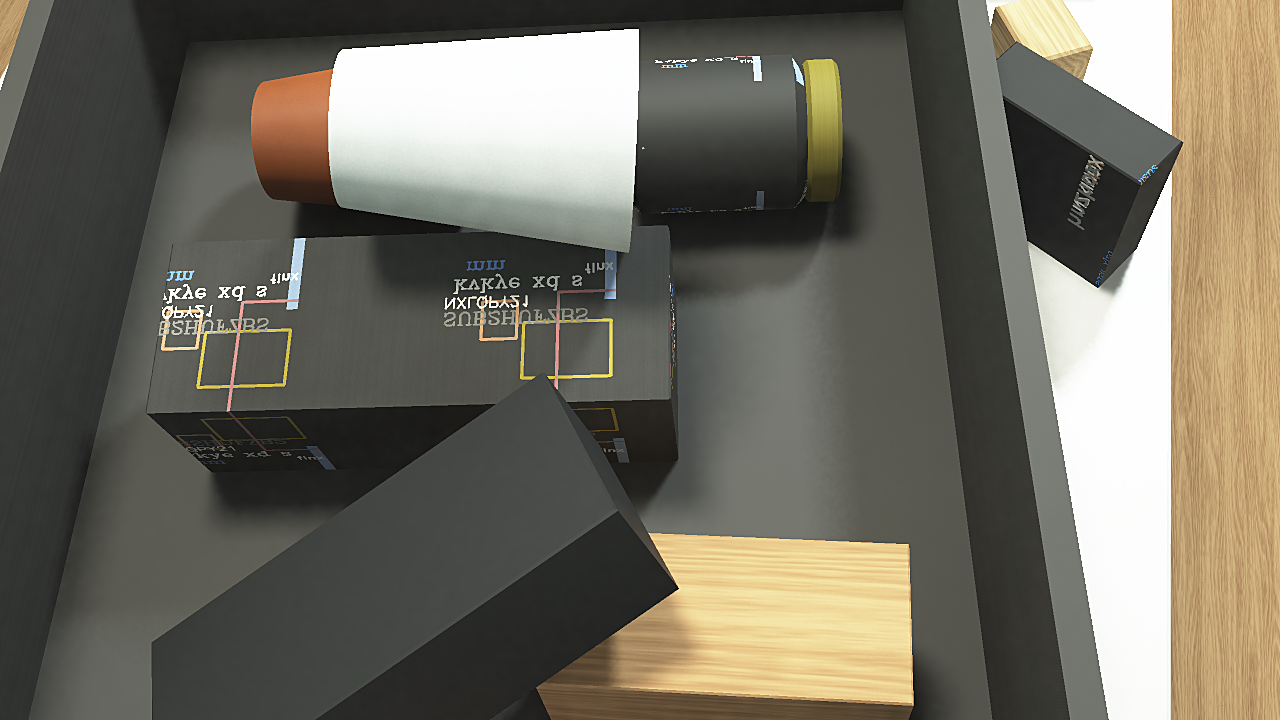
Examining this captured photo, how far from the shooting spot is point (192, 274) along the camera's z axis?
541 millimetres

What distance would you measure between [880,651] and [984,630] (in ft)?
0.325

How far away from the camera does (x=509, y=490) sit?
422 mm

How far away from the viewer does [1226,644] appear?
139.5 centimetres

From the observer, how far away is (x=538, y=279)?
1.735ft

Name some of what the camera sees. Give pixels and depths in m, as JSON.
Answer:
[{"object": "jar", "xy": [737, 134], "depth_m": 0.577}]

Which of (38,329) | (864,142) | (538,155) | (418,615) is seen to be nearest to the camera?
(418,615)

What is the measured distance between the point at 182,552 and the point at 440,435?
0.412ft

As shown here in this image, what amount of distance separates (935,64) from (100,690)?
440mm

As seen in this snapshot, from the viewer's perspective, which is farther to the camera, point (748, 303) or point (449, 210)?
point (748, 303)

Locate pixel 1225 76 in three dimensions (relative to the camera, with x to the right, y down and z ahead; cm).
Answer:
(78.0, -37.8, 177.5)

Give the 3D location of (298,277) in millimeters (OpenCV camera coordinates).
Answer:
(-138, -33, 537)

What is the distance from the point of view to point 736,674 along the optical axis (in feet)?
1.421

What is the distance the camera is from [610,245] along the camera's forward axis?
19.75 inches

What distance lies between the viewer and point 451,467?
44.7cm

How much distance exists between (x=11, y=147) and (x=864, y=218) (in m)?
0.368

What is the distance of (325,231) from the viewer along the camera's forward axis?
643mm

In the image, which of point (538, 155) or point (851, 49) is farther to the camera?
point (851, 49)
